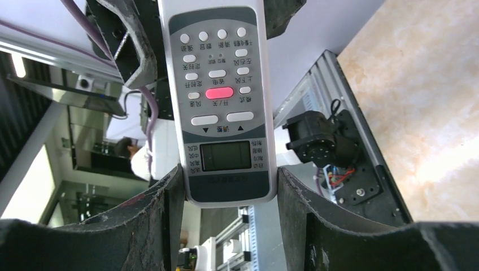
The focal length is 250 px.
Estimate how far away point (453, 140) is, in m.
0.334
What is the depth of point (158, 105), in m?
0.317
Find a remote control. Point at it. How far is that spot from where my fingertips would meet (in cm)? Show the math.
Where the fingertips would meet: pixel (233, 170), depth ≈ 14.9 cm
Remote control: pixel (213, 32), depth ≈ 12.1 cm
Forward = object depth − fingertip depth = 12.1 − 14.9 = -2.8 cm
Right of the fingertips ≈ -0.9 cm
Down from the fingertips ≈ -7.3 cm
Total distance = √(forward² + right² + down²) = √((-2.8)² + (-0.9)² + (-7.3)²) = 7.9 cm
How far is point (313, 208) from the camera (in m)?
0.085
